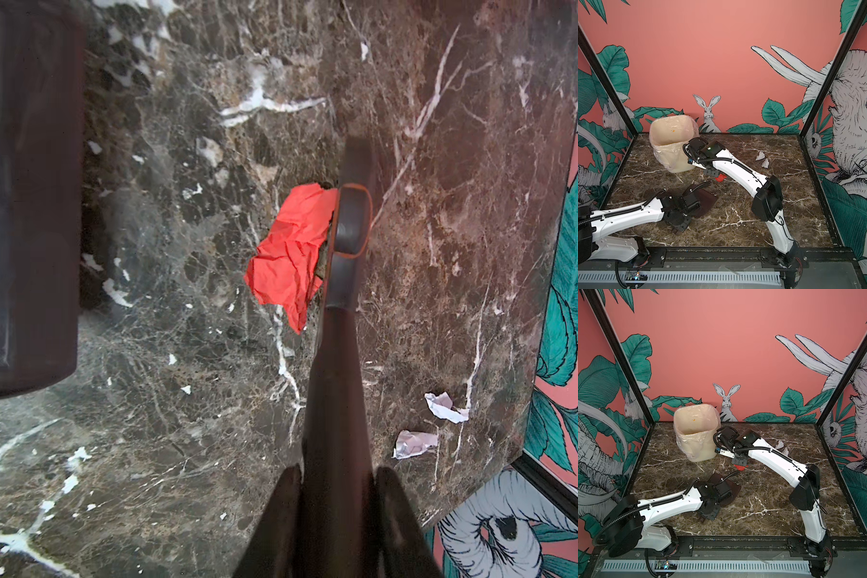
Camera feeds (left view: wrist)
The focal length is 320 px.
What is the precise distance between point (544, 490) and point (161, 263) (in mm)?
758

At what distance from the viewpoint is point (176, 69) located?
0.194 m

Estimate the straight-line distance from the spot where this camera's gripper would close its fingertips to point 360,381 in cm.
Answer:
3.5

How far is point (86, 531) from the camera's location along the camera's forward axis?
0.904 feet

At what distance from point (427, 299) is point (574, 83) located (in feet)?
0.820

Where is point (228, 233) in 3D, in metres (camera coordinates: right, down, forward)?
(-0.039, -0.035, 0.234)

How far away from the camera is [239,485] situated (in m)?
0.319

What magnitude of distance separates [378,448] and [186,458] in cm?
22.3

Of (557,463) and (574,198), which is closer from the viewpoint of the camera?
(574,198)

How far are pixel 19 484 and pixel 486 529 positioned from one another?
690mm

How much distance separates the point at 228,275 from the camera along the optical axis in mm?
244

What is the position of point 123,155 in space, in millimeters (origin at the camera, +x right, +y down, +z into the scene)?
(-90, -69, 200)

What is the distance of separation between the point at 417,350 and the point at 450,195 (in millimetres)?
159

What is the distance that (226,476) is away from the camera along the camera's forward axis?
1.012 feet

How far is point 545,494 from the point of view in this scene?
1.796 feet

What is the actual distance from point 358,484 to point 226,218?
0.185 metres

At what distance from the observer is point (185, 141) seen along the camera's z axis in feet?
0.680

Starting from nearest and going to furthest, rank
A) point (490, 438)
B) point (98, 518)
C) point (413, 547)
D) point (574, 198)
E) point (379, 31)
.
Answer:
point (413, 547)
point (379, 31)
point (98, 518)
point (574, 198)
point (490, 438)

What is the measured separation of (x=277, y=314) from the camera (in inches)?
10.57

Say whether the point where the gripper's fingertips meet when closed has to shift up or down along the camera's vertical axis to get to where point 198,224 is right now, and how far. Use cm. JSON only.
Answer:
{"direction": "up", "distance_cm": 9.2}

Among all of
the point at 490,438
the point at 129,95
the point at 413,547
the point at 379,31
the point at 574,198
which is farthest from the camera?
the point at 490,438

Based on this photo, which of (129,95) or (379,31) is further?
(379,31)

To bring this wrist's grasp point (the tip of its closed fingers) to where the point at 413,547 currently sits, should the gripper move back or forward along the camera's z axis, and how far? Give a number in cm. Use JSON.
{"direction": "back", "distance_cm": 3.1}

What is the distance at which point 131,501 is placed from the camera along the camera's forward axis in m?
0.281

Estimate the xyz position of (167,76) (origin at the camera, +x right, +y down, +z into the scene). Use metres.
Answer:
(-0.065, -0.109, 0.194)

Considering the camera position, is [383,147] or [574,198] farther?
[574,198]

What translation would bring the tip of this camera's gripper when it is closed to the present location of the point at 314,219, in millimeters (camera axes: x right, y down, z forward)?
(7, -100, 145)
